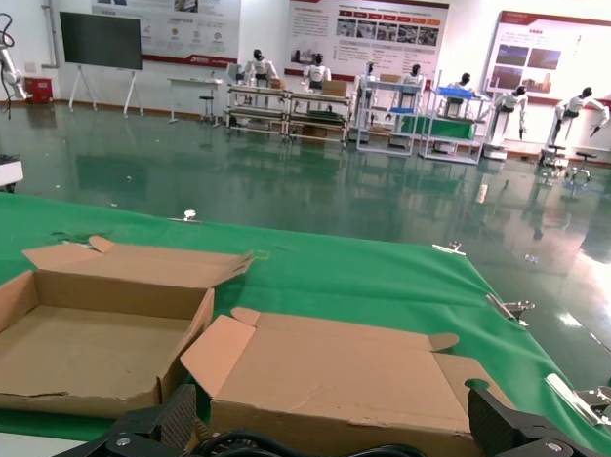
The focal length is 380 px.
How far off is the surface at (597, 355) from whoever took this picture?
2.04 meters

Please estimate how far the surface at (366, 31) lies from the surface at (597, 355).
5.91 meters

Estimate how far from the lens the surface at (412, 126) is.
6.08 meters

Range to the surface at (366, 31)?
6.36 meters

i need the depth for the surface at (431, 114)
5.89 meters

distance from the surface at (551, 107) to the surface at (412, 126)?
2.32 meters

Guess how far the surface at (501, 58) is from the lens.
6.02 meters

